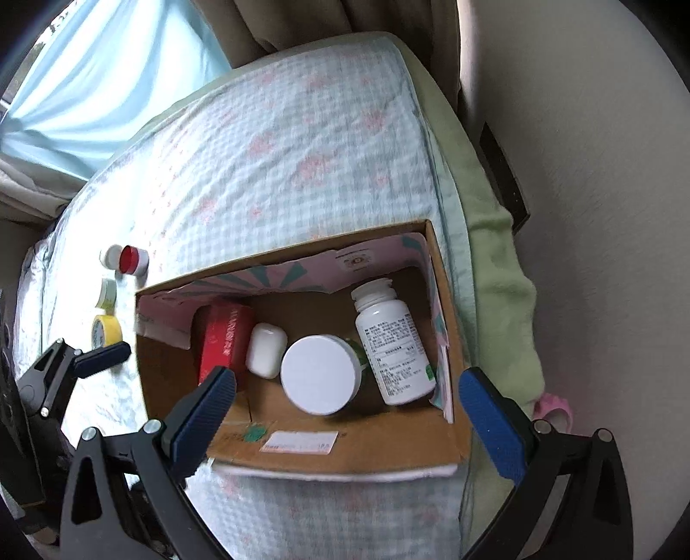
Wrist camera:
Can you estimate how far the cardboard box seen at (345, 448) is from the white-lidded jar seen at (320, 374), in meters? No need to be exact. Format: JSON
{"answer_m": 0.06}
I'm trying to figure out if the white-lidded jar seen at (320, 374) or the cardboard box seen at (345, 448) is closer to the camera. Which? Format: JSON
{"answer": "cardboard box"}
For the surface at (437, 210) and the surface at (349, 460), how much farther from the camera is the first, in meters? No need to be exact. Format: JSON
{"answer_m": 0.09}
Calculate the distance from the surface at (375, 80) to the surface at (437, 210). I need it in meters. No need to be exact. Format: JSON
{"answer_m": 0.25}
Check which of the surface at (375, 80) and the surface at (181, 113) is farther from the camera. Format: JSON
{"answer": "surface at (181, 113)"}
